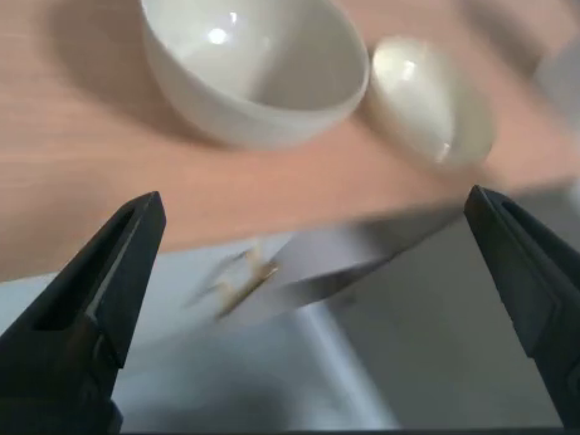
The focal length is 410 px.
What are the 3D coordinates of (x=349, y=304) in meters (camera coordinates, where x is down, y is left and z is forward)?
(0.195, -0.130, 0.911)

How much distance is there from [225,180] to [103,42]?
0.418 ft

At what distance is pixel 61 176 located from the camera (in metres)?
0.210

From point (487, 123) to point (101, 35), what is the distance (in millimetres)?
345

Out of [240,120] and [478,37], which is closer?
[240,120]

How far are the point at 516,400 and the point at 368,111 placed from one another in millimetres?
560

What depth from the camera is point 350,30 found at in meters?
0.281

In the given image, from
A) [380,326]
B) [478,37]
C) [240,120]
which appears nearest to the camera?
[240,120]

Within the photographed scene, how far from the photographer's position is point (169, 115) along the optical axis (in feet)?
0.866

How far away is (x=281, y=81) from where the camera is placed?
0.998 ft

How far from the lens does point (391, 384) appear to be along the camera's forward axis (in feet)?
2.847

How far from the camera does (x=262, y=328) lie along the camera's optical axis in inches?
40.54

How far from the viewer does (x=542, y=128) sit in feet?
1.710

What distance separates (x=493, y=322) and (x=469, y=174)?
14.25 inches

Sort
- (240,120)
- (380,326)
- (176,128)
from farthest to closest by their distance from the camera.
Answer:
(380,326)
(176,128)
(240,120)

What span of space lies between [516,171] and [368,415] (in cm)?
87.2

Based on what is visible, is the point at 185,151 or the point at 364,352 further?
the point at 364,352

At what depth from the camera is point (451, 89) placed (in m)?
0.418

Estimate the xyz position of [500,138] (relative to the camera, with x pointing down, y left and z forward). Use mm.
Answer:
(-87, -232, 453)

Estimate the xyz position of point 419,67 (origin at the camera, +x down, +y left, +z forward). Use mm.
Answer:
(-150, -129, 409)

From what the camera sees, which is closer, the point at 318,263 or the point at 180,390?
the point at 318,263

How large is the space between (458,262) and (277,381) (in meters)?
0.563

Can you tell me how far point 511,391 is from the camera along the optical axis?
0.649 meters
